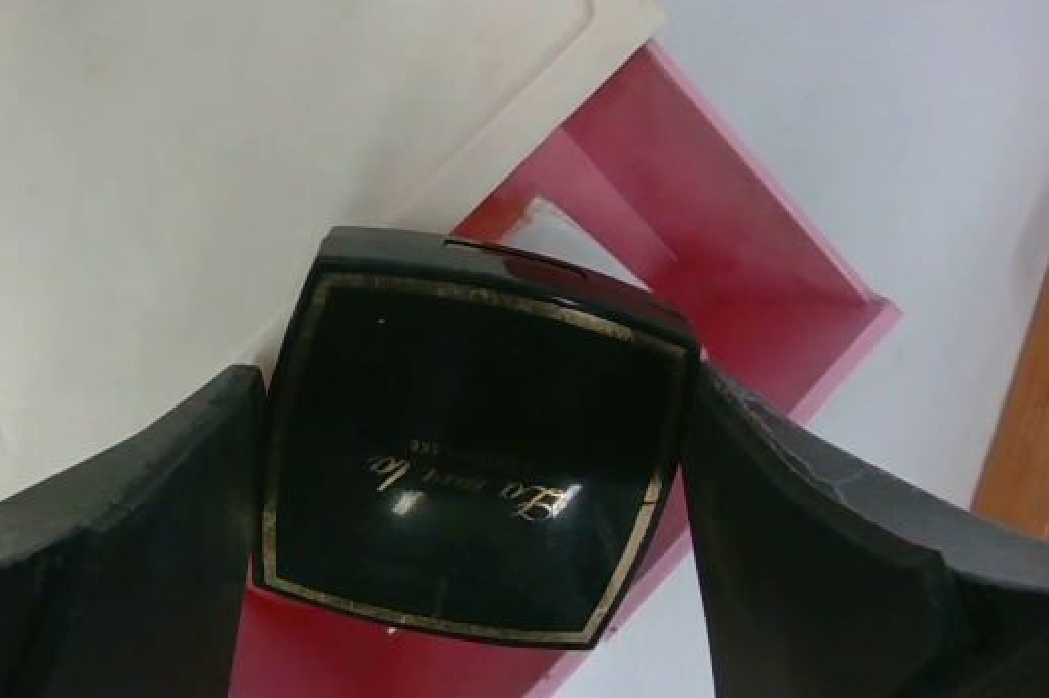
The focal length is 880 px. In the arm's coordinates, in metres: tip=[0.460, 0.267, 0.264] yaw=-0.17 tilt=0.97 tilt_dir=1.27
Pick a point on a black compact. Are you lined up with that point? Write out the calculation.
Black compact: at (469, 471)
Spot straight below the gripper: (472, 379)
Error right in the picture ≈ -0.003 m
Error up in the picture ≈ -0.013 m
Picture right, in the arm's axes = (cos(yaw), sin(yaw)) = (cos(-0.17), sin(-0.17)) = (0.986, -0.169)
Picture up, in the arm's axes = (-sin(yaw), cos(yaw)) = (0.169, 0.986)
Move = error right * picture right + error up * picture up = -0.003 * (0.986, -0.169) + (-0.013) * (0.169, 0.986) = (-0.005, -0.012) m
Target = tip + move = (0.460, 0.267) + (-0.005, -0.012) = (0.455, 0.255) m
Length of the move = sqrt((-0.005)^2 + (-0.012)^2) = 0.013 m
Lined up (within 0.02 m)? 0.013 < 0.02, so yes
